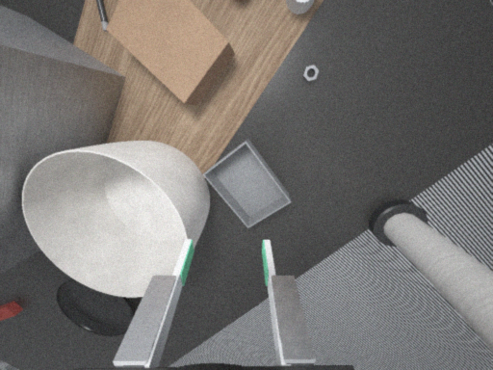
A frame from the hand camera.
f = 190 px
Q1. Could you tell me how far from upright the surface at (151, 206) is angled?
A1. ~90°

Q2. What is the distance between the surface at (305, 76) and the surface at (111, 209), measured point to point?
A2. ~45.4 cm

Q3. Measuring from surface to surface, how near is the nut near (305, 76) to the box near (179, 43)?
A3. ~10.9 cm

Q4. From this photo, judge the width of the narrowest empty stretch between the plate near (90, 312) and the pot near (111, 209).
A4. ~17.7 cm

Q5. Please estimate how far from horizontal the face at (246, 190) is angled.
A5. ~0°

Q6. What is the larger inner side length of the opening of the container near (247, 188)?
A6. ~12.4 cm

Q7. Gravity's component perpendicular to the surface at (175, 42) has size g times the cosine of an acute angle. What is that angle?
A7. ~0°

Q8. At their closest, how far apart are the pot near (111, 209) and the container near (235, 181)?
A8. ~1.4 cm

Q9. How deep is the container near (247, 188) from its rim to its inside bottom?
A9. ~3.7 cm

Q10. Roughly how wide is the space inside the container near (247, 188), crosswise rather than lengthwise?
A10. ~9.0 cm

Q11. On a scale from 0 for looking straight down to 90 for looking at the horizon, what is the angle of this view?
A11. ~21°

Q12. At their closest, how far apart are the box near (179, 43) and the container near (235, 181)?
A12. ~9.6 cm

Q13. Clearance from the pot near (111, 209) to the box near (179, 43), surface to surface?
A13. ~8.3 cm

